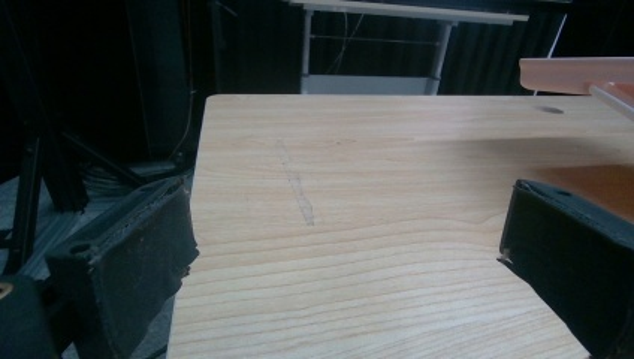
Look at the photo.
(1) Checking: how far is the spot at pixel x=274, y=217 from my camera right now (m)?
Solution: around 0.217 meters
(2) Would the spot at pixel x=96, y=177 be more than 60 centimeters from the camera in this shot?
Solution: yes
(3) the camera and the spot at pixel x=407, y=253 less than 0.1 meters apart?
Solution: no
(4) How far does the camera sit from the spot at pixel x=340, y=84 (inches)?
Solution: around 43.4 inches
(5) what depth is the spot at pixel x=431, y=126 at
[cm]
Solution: around 39.8 centimeters
